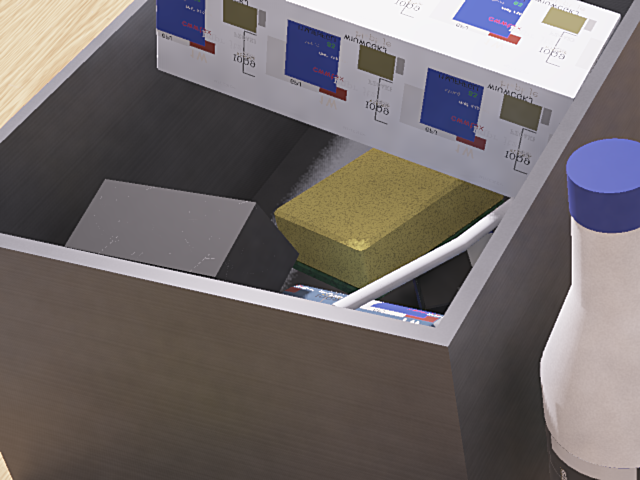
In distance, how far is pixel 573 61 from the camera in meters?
0.64

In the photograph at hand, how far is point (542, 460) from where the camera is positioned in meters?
0.64

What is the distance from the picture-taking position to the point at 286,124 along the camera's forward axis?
35.71 inches

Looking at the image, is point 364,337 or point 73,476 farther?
point 73,476

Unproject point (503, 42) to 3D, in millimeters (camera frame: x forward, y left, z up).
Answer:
(650, -83, 89)

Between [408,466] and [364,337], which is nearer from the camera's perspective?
[364,337]

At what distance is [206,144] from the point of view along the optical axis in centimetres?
82.7

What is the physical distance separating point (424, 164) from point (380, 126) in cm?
2.8

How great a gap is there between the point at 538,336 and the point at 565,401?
0.08 m

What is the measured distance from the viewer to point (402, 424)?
0.56 meters

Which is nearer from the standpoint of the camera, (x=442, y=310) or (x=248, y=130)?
(x=442, y=310)

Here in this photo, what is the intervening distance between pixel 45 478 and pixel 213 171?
0.21 meters

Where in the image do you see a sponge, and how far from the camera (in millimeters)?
(378, 218), 715 millimeters

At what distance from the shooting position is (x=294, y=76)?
691 millimetres

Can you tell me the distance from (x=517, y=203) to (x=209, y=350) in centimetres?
13.6

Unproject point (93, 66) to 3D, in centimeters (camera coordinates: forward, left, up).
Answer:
(72.0, 11.3, 8.6)

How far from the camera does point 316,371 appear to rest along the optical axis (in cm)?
55.9

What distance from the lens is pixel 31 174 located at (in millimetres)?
692
